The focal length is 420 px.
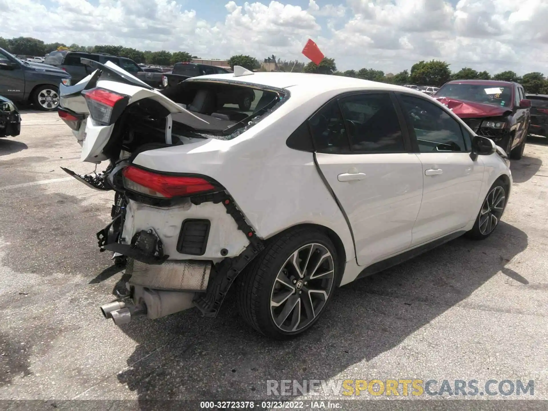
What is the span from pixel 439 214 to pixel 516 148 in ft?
24.4

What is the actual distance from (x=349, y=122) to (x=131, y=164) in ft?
4.89

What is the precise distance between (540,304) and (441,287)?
78 cm

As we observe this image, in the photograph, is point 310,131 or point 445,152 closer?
point 310,131

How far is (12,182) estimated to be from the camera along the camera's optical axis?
5.78 metres

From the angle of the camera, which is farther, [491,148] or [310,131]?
[491,148]

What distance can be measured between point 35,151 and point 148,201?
6521 mm

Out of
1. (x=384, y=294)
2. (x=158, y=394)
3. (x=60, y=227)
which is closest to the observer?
(x=158, y=394)

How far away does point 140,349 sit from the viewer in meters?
2.68

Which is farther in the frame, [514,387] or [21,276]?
[21,276]

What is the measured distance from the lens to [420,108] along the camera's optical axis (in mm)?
3600

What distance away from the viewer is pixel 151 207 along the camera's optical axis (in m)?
2.37

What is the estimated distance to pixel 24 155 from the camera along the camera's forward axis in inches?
289

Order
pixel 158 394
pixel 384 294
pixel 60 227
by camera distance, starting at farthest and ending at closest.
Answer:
pixel 60 227, pixel 384 294, pixel 158 394

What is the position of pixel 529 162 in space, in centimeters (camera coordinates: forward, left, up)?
(988, -594, 99)

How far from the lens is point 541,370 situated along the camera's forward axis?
2.70m

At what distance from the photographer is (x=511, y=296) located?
142 inches

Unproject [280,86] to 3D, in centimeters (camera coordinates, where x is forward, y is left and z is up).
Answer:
(293, -4, 82)

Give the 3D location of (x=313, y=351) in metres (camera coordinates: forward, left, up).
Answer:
(2.76, -0.26, -0.95)

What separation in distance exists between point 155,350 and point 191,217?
3.17 ft

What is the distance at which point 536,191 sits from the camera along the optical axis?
7191 millimetres

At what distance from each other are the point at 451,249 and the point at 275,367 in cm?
275

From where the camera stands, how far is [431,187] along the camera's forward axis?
3.51 meters
